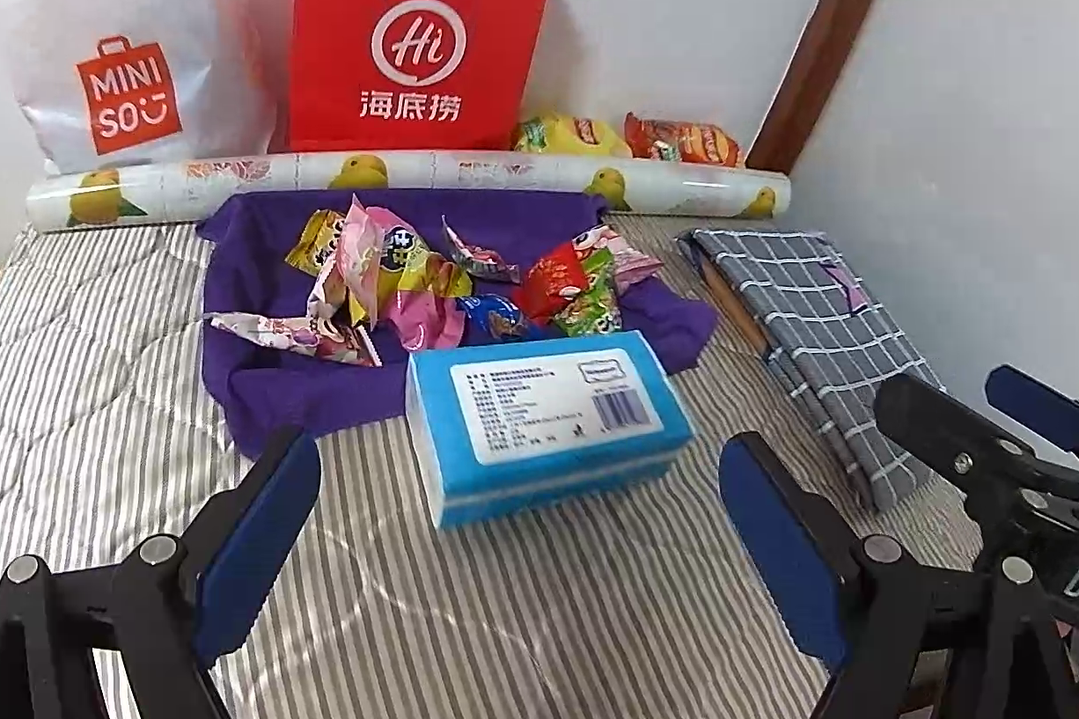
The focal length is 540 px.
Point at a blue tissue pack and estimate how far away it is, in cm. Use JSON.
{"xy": [547, 426], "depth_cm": 28.6}
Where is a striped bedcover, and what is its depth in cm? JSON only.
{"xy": [90, 470], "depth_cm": 24.1}
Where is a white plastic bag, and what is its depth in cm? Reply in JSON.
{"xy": [125, 30], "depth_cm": 30.9}
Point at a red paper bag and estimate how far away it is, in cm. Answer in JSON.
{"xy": [424, 30], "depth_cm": 43.4}
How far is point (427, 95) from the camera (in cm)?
48.1
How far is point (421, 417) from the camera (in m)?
0.28
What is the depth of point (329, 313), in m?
0.36
